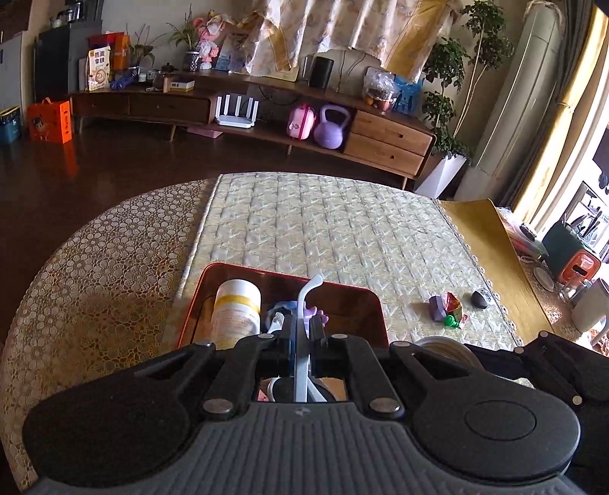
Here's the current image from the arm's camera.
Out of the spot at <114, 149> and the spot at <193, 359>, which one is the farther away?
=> the spot at <114, 149>
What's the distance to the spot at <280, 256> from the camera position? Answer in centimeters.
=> 38.9 centimetres
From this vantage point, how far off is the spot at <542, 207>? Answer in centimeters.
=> 131.4 centimetres
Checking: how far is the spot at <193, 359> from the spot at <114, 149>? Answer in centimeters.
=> 187.5 centimetres
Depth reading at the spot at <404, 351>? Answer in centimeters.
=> 8.7 centimetres
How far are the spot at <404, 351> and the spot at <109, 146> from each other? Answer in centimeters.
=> 199.1 centimetres
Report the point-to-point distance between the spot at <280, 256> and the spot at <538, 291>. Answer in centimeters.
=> 61.8 centimetres
